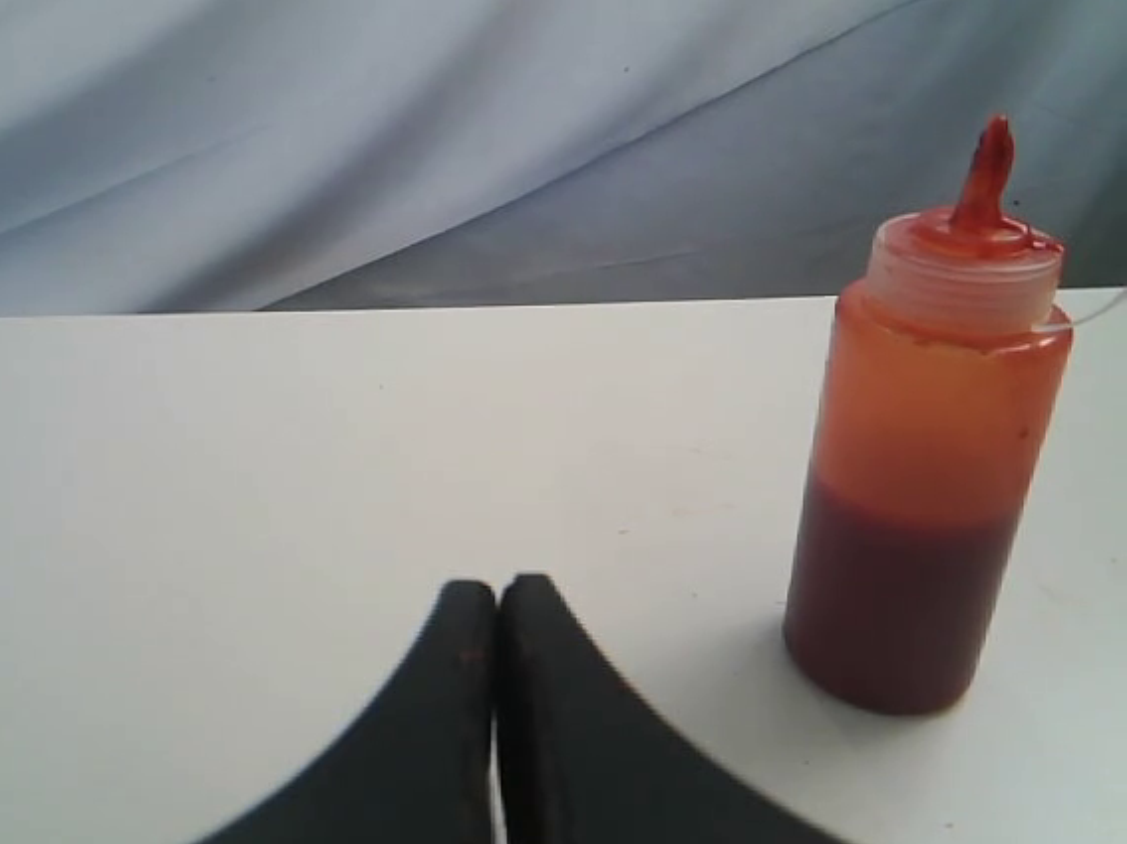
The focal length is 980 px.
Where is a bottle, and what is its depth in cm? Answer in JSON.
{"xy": [927, 441], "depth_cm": 30.7}
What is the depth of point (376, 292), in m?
1.16
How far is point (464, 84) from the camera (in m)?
1.06
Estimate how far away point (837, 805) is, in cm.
33.1
